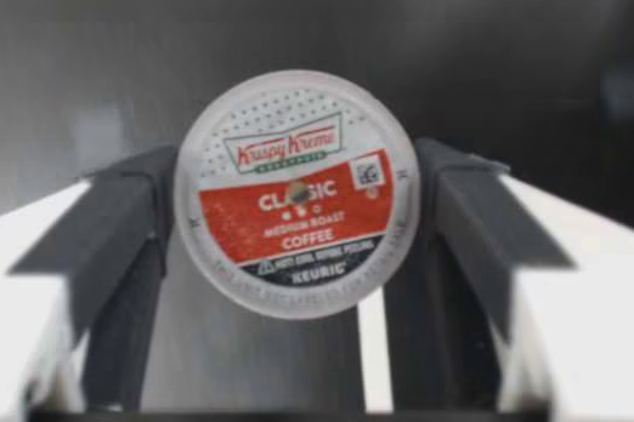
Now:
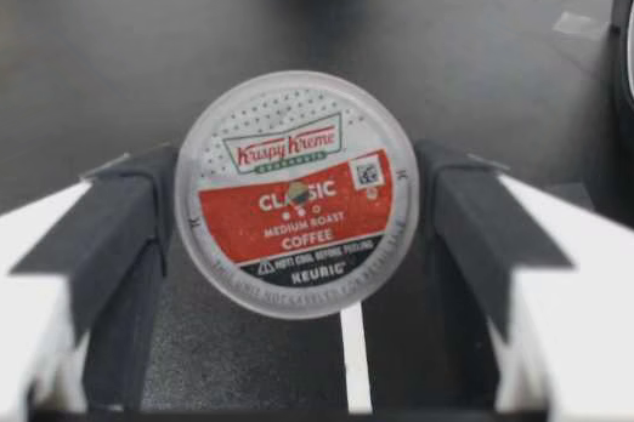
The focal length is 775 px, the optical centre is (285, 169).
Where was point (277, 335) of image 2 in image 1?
hidden
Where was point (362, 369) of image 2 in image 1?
[378, 321]
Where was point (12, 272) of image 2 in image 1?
on the gripper
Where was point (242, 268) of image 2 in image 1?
moved
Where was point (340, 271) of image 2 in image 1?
moved
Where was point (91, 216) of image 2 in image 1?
on the gripper
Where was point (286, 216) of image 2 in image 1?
moved
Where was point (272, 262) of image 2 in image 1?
moved
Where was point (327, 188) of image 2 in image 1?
moved
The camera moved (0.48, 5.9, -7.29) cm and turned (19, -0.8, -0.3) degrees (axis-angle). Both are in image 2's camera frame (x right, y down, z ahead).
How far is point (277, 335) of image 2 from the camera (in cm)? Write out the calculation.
Match in image 1: hidden, so can't triangulate
Estimated depth ≈ 33.1 cm
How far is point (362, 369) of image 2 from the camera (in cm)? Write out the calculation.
Match in image 1: (378, 321)
Lens distortion: small
Without the rotation = (378, 321) rotated by (-19, 0.8, 0.3) degrees = (401, 619)
Parallax in y = 619 − 369 = 250 px
Pixels from centre = 619 − 169 = 450 px
Depth = (focal length × move down − pixels from centre × move ahead) / parallax = (775 × 5.9 − 450 × (-7.29)) / 250 = (4572.5 − (-3280.5)) / 250 = 7853 / 250 = 31.4 cm
